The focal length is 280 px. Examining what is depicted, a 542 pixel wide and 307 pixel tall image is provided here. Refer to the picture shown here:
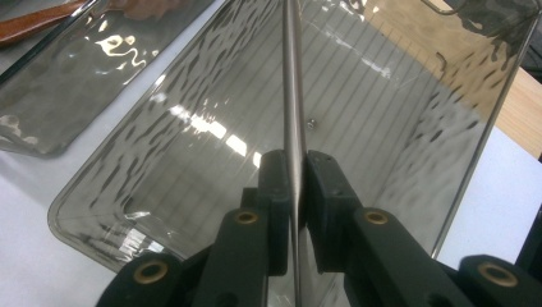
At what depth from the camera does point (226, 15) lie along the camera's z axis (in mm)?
142

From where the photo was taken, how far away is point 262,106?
0.684 feet

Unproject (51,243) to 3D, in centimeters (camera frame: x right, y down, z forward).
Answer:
(-13.6, 5.6, 17.1)

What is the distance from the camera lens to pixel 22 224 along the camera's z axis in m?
0.170

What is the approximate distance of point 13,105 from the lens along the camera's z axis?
12.3cm

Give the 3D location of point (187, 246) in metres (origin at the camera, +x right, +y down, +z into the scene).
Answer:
(-0.055, 0.061, 0.183)

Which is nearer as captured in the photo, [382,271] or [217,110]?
[382,271]

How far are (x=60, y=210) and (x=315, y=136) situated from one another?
0.160 meters

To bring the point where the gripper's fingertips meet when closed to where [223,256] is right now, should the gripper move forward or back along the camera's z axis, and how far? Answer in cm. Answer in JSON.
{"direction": "back", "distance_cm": 5.7}

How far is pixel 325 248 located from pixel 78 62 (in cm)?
14.6

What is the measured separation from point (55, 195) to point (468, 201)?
1.016ft

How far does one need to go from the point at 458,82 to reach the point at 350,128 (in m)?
0.088

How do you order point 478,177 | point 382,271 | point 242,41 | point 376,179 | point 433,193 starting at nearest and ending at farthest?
point 382,271, point 433,193, point 242,41, point 376,179, point 478,177

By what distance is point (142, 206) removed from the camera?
181 mm

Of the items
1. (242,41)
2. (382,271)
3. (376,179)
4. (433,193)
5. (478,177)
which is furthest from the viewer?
(478,177)

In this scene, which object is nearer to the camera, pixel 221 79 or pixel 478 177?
pixel 221 79

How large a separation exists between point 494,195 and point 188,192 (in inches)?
10.00

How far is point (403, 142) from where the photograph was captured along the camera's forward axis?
0.226 meters

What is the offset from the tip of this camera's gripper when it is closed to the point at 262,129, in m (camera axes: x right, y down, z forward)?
(-0.015, -0.024, 0.094)

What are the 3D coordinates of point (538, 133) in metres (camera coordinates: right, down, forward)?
(0.251, -0.019, 0.259)

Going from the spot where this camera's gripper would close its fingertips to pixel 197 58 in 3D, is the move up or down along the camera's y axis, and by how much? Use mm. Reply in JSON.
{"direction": "up", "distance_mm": 55}

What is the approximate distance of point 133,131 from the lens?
0.125m

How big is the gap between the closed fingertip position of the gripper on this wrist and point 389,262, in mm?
62

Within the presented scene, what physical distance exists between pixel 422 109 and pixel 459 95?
3.7cm

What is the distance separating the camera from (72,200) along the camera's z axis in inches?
4.44

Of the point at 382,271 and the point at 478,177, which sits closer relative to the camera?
the point at 382,271

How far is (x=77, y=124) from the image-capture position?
17.1 cm
